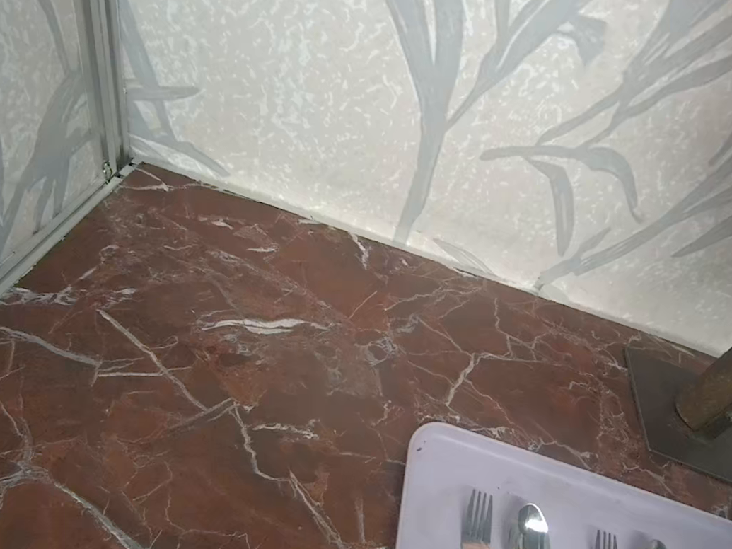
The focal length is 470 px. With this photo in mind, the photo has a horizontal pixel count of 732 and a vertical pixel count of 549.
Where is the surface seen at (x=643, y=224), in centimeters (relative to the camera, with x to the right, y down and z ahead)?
(34.3, -5.5, 59.6)

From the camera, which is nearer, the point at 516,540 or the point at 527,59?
the point at 516,540

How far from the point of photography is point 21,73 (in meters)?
0.477

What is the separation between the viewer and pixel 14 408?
1.149ft

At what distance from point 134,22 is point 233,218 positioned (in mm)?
224

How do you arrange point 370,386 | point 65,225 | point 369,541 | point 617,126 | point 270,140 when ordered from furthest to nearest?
point 270,140 > point 617,126 > point 65,225 > point 370,386 > point 369,541

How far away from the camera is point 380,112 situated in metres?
0.571

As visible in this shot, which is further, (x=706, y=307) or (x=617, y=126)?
(x=706, y=307)

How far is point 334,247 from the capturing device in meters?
0.589

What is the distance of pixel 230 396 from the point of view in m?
0.404

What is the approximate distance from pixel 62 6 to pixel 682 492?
774mm

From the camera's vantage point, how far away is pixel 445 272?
0.611m

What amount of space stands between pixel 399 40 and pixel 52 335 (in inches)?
16.94

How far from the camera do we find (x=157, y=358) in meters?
0.413

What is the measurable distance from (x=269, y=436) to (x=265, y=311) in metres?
0.135

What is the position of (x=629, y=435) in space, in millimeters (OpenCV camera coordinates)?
(278, 161, 492)

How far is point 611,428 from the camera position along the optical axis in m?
0.493

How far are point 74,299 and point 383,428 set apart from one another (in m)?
0.304

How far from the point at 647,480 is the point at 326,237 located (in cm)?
42.6

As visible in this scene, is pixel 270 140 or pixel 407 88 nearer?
pixel 407 88

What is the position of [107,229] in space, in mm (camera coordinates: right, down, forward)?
(-275, -42, 509)

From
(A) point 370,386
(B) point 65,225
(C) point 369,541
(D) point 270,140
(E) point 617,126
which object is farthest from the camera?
(D) point 270,140

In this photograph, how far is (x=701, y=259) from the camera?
24.05 inches
